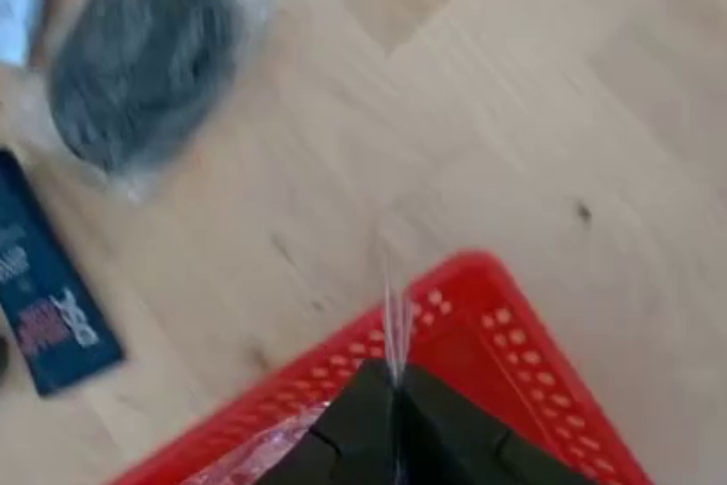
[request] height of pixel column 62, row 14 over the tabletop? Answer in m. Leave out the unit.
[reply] 0.000
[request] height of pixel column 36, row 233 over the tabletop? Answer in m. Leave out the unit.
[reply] 0.017
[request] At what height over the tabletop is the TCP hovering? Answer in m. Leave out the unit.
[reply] 0.106
